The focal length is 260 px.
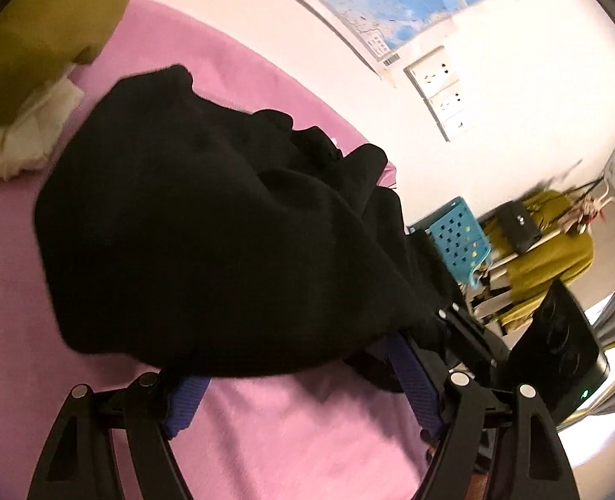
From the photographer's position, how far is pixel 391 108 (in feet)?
1.302

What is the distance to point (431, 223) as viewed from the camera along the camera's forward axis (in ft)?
2.766

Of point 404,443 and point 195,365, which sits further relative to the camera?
point 404,443

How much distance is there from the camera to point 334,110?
37.5 centimetres

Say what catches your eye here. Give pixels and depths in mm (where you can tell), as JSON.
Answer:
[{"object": "olive garment", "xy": [547, 255]}, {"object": "pink cloth-covered table", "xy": [281, 442], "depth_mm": 116}, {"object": "blue perforated basket", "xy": [459, 243], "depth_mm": 753}, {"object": "large black garment", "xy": [216, 230]}]

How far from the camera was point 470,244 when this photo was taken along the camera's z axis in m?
0.722

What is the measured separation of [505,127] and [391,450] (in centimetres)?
74.3

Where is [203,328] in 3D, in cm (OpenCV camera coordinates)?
(-3.5, 2.6, 8.0)

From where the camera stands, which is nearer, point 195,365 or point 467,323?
point 195,365

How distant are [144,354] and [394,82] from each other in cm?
45.7

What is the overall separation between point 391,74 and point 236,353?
429 millimetres

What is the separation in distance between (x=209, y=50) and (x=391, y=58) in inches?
10.13

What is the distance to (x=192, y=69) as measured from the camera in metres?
0.220

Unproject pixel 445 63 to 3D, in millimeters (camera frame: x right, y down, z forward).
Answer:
(239, -318, 314)

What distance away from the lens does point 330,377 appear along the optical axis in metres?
0.175

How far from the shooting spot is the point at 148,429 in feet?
0.157

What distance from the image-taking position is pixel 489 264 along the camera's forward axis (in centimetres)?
84.3

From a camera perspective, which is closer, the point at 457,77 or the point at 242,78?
the point at 242,78
